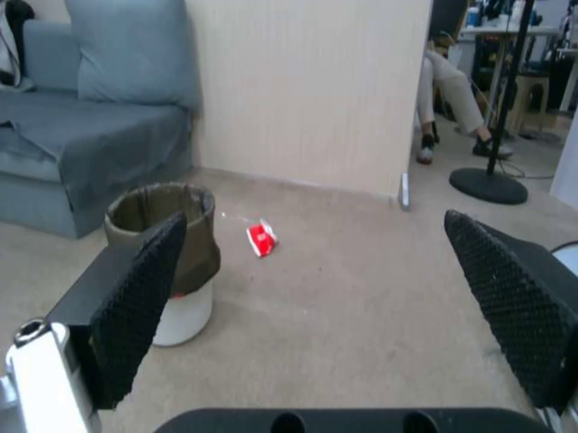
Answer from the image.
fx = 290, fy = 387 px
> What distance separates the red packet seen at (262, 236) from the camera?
113.0 cm.
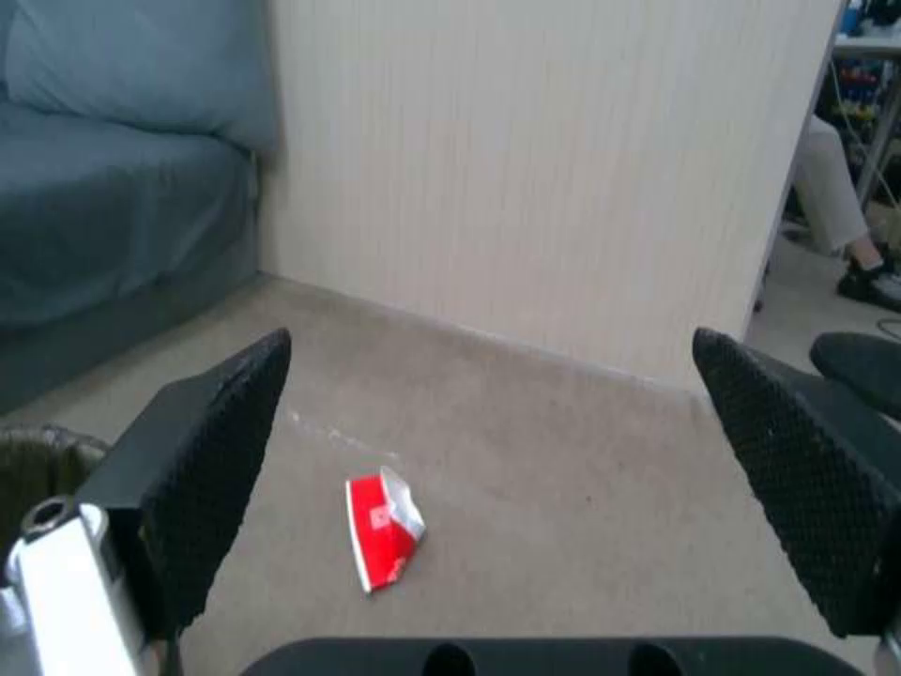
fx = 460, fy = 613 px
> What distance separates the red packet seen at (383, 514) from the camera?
64.9 cm.
